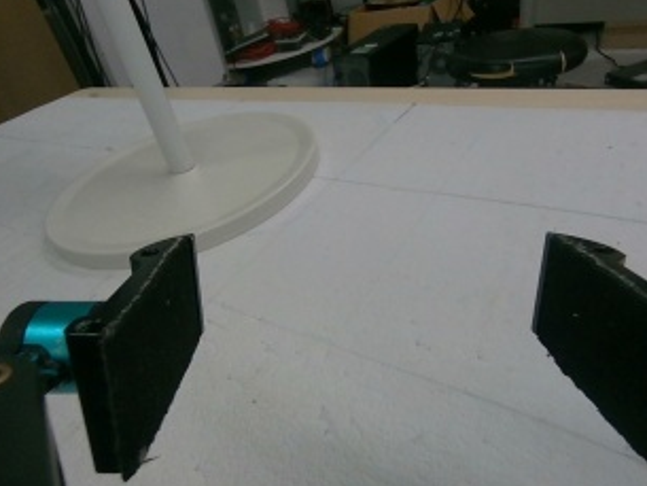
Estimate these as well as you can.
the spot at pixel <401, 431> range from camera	0.157 m
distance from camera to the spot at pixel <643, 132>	0.281 m
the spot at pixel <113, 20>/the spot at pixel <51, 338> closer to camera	The spot at pixel <51, 338>
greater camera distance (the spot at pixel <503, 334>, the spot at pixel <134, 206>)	The spot at pixel <134, 206>
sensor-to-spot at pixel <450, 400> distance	0.163 m
